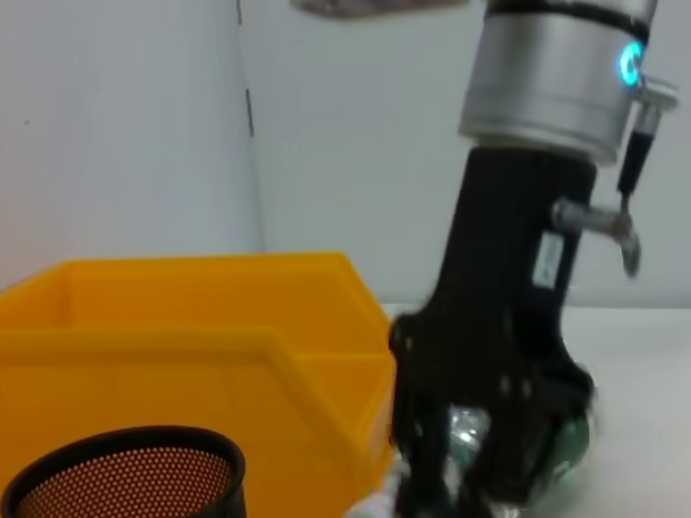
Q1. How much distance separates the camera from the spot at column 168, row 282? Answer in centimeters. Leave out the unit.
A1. 57.0

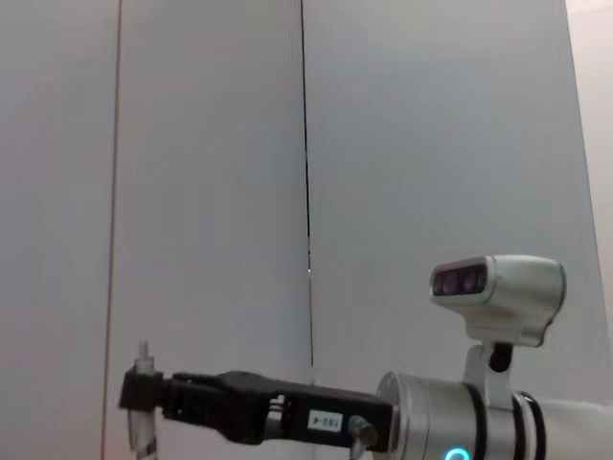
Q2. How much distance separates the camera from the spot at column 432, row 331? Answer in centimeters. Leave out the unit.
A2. 80.4

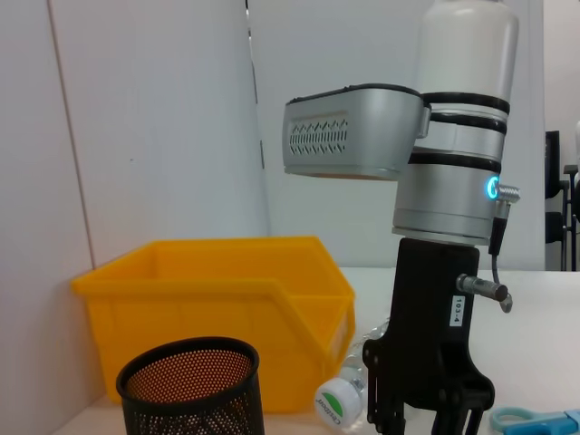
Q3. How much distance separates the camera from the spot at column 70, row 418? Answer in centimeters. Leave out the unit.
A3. 48.5

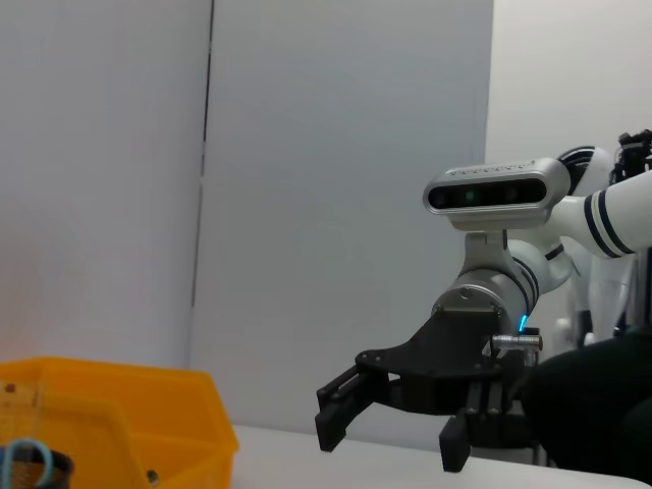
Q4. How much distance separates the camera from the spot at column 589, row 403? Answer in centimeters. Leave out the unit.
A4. 101.6

